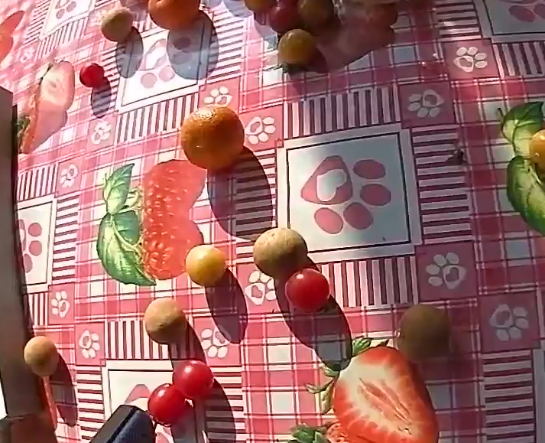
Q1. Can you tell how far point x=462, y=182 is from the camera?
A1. About 230 millimetres.

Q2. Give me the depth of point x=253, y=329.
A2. About 252 millimetres.

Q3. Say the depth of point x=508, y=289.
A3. About 209 millimetres.

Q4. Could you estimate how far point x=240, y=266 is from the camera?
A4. About 264 millimetres.

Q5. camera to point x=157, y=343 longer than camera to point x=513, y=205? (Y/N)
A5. Y.

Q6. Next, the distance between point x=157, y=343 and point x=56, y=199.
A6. About 147 millimetres.

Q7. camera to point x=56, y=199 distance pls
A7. About 336 millimetres.

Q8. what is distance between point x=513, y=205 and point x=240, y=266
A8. About 151 millimetres.

